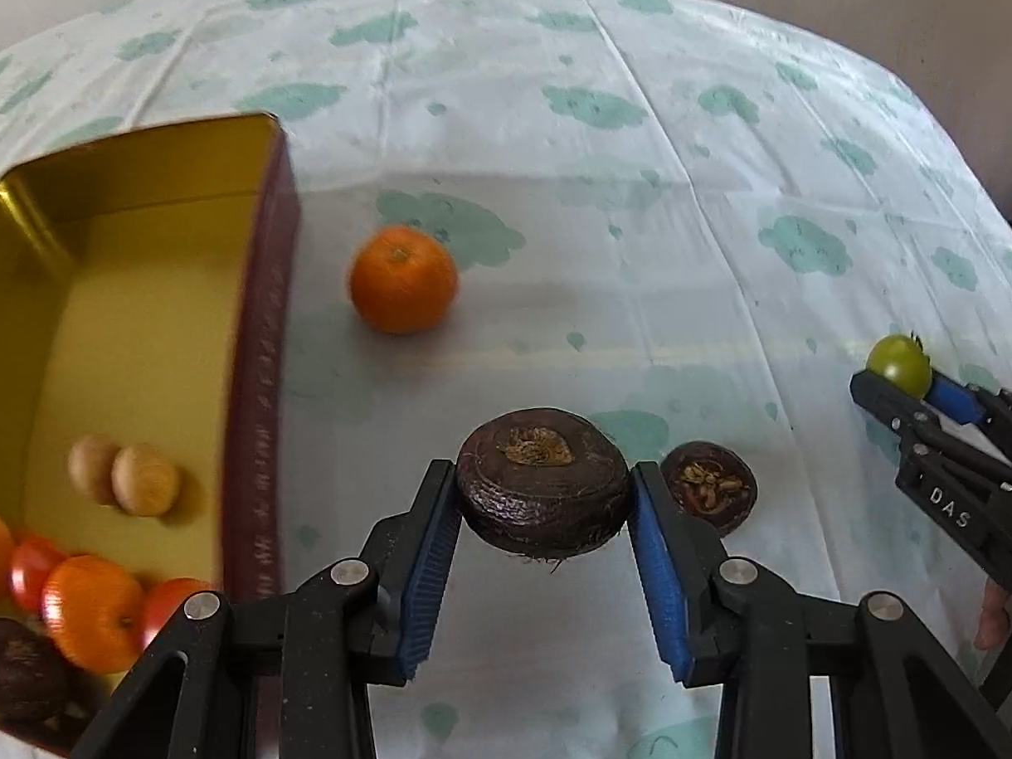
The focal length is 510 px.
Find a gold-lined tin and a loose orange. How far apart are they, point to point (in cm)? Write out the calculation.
Gold-lined tin: at (134, 246), depth ≈ 18.2 cm
Loose orange: at (404, 279), depth ≈ 17.0 cm
Offset in the image plane ≈ 14.9 cm
Depth offset = 18.2 − 17.0 = 1.2 cm
Total distance = √(offset in the image plane² + depth offset²) = √(14.9² + 1.2²) = 14.9 cm
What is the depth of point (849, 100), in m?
0.424
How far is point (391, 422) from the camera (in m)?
0.173
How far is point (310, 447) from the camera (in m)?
0.162
